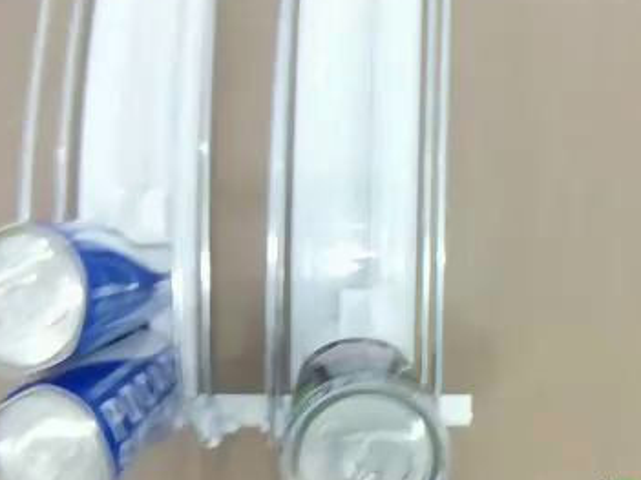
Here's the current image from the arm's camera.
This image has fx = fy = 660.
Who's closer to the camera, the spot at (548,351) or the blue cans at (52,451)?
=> I'd say the blue cans at (52,451).
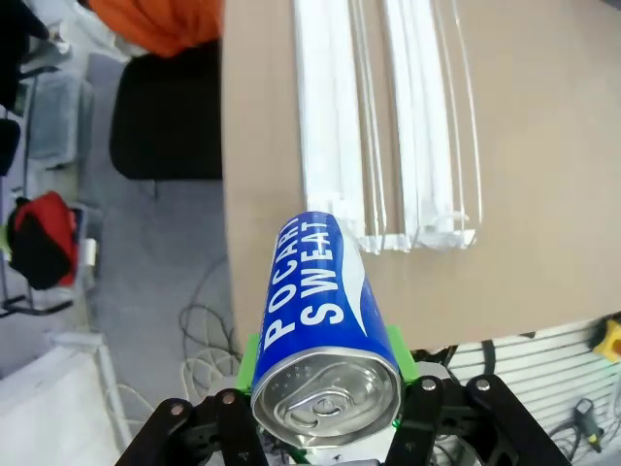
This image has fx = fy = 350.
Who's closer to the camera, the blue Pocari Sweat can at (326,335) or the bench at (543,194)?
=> I'd say the blue Pocari Sweat can.
